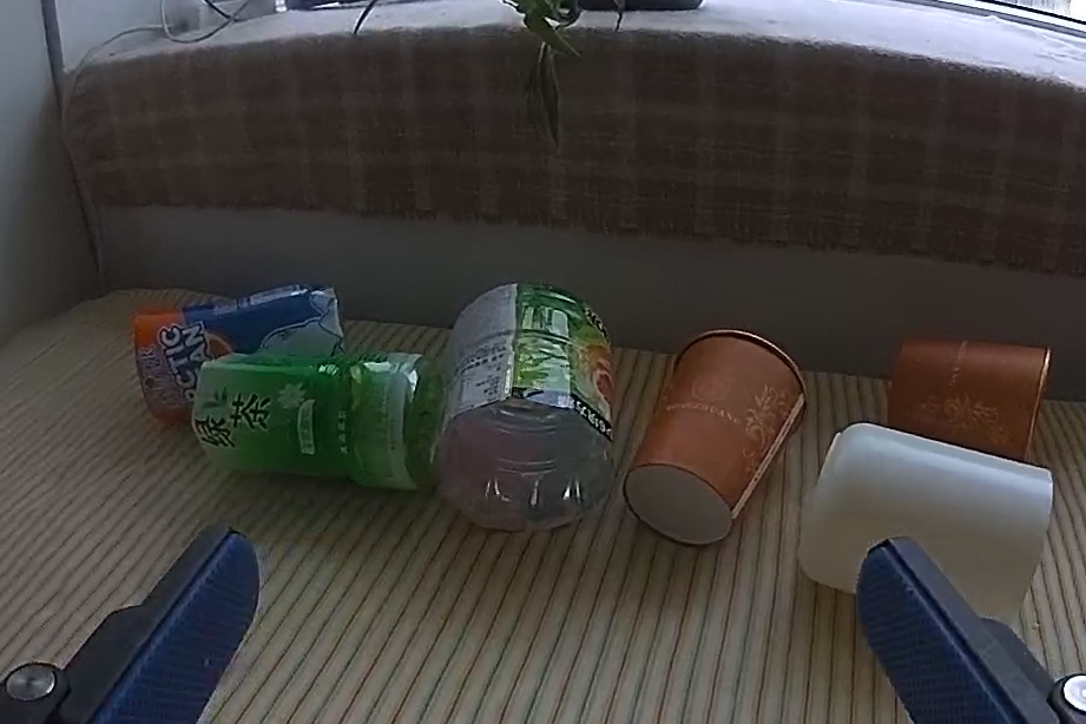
(1) Is the white cup at pixel x=974, y=509 on the right-hand or left-hand side of the orange cup at pixel x=725, y=414 in this picture?
Solution: right
(2) Considering the gripper fingers open to 0.08 metres, is the orange cup at pixel x=725, y=414 narrow enough to fit between them? Write 1 for yes and 0 for no.
Solution: 1
